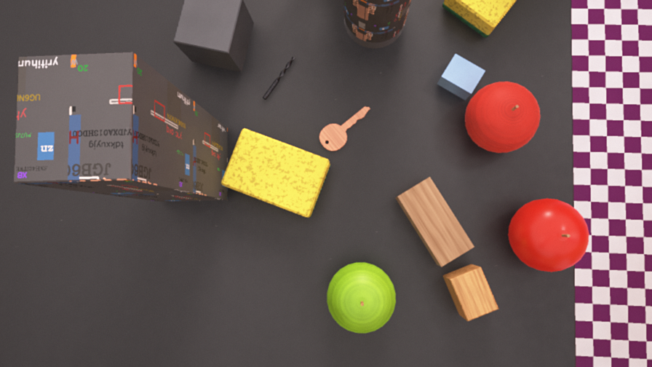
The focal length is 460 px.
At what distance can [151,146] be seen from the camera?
286 mm

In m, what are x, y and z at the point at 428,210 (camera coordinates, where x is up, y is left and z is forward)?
(-0.025, -0.097, 0.431)

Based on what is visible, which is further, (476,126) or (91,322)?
(91,322)

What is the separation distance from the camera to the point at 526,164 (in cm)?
45.2

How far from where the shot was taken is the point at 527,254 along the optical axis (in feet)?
1.315

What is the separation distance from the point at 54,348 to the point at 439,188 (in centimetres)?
41.6

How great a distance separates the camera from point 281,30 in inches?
18.78

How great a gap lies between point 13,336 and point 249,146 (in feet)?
1.012

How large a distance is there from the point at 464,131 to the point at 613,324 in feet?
3.930

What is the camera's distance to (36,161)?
0.854ft

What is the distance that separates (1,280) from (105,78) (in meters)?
0.331

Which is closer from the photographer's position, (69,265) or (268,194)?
(268,194)

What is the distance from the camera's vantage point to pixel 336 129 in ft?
1.513

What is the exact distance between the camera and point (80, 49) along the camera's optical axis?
0.486m

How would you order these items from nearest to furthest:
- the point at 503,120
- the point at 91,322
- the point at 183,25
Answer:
1. the point at 503,120
2. the point at 183,25
3. the point at 91,322

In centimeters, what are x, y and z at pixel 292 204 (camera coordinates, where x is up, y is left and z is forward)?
(-2.0, 3.2, 43.0)

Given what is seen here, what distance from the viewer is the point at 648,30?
139.5 centimetres

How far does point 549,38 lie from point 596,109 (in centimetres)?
109.5

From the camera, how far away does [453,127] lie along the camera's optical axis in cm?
45.9

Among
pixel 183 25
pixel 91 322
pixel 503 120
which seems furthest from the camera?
pixel 91 322

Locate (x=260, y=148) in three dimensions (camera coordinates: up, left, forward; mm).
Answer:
(33, 62, 436)

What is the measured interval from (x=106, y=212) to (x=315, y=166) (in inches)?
8.76
